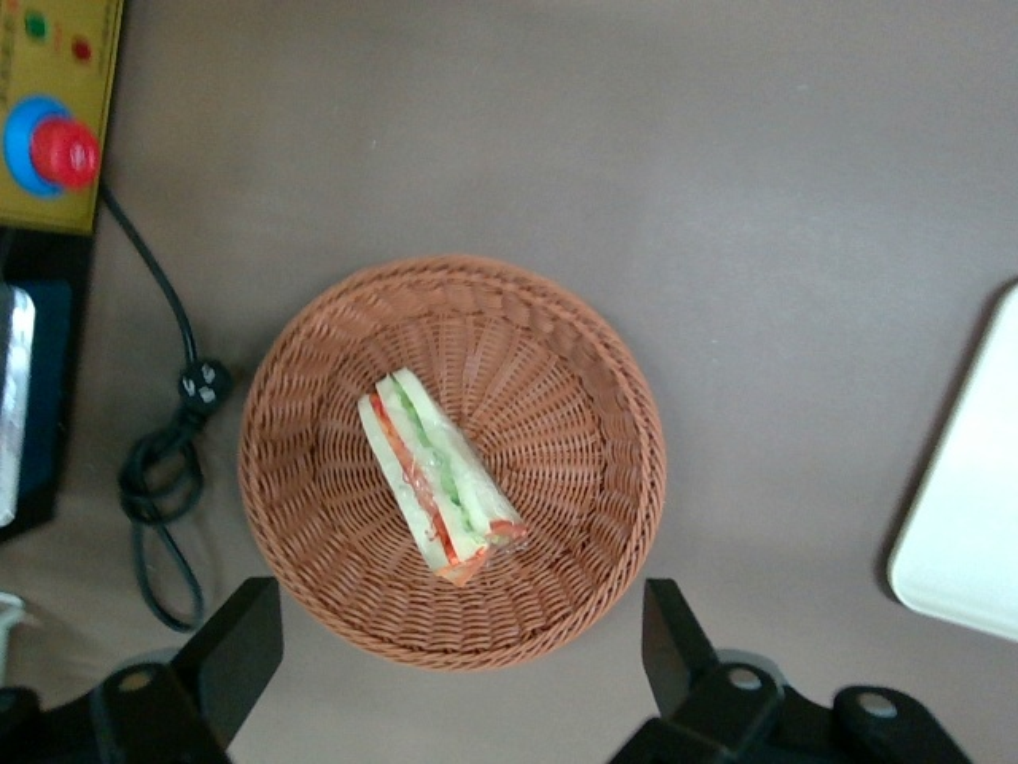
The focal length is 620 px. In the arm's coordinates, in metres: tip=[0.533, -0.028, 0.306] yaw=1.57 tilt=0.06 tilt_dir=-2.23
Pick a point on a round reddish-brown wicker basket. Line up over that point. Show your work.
Round reddish-brown wicker basket: at (528, 370)
Where the gripper would land: (512, 410)
Gap right in the picture ≈ 0.013 m
Gap up in the picture ≈ 0.030 m
Picture right, in the arm's axes = (cos(yaw), sin(yaw)) = (cos(1.57), sin(1.57)) = (0.001, 1.000)
Picture up, in the arm's axes = (-sin(yaw), cos(yaw)) = (-1.000, 0.001)
Move = gap right * picture right + gap up * picture up = 0.013 * (0.001, 1.000) + 0.030 * (-1.000, 0.001) = (-0.030, 0.013) m
Goal = tip + move = (0.533, -0.028) + (-0.030, 0.013) = (0.503, -0.015) m
Distance to move = sqrt((-0.030)^2 + 0.013^2) = 0.033 m
Lined up before moving (within 0.02 m)? 0.033 >= 0.02, so no
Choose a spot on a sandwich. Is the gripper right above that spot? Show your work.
Sandwich: at (457, 516)
Where the gripper would land: (512, 410)
Gap right in the picture ≈ -0.029 m
Gap up in the picture ≈ -0.047 m
Picture right, in the arm's axes = (cos(yaw), sin(yaw)) = (cos(1.57), sin(1.57)) = (0.001, 1.000)
Picture up, in the arm's axes = (-sin(yaw), cos(yaw)) = (-1.000, 0.001)
Move = gap right * picture right + gap up * picture up = -0.029 * (0.001, 1.000) + (-0.047) * (-1.000, 0.001) = (0.047, -0.029) m
Goal = tip + move = (0.533, -0.028) + (0.047, -0.029) = (0.580, -0.057) m
Distance to move = sqrt(0.047^2 + (-0.029)^2) = 0.055 m
Lined up (within 0.02 m)? 0.055 >= 0.02, so no
